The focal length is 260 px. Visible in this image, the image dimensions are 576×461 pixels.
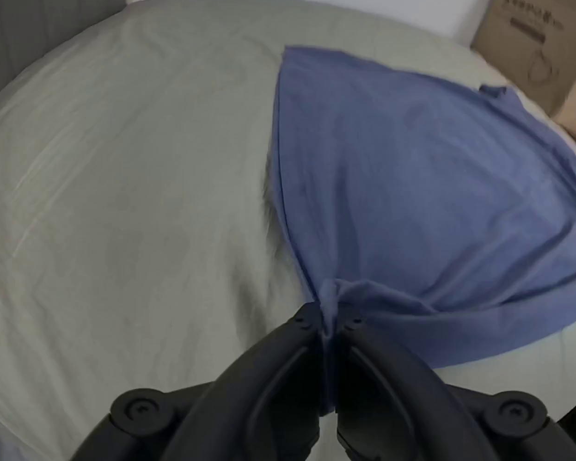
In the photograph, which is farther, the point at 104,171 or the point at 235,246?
the point at 104,171

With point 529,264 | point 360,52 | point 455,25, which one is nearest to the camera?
point 529,264

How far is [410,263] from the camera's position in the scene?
0.172 meters

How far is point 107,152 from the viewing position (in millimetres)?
214

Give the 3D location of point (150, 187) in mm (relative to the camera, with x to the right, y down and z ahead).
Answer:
(-114, -32, 197)

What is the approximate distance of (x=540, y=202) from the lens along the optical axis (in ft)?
0.703

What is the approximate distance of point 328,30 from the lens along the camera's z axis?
1.550ft

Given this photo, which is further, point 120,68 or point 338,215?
point 120,68

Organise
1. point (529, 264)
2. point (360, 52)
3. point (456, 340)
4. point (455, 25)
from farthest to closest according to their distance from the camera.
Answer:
point (455, 25) → point (360, 52) → point (529, 264) → point (456, 340)

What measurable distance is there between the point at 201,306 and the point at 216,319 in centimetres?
1.2

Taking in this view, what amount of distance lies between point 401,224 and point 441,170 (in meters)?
0.093

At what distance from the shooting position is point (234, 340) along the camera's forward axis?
14.5cm

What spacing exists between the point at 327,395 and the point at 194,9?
0.846 metres

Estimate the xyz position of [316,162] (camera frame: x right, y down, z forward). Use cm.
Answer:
(2.3, -5.7, 21.6)

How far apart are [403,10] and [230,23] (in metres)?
0.757

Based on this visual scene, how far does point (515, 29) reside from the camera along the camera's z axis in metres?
0.495

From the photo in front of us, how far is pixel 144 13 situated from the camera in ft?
1.741

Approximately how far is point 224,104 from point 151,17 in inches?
22.60

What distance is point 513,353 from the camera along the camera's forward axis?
13.8 cm

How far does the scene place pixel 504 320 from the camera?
14.0 centimetres

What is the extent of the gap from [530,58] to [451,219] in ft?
2.965

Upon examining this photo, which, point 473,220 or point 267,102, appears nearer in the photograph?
point 473,220

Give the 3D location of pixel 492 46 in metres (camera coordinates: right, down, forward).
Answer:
(0.802, -0.721, 0.641)
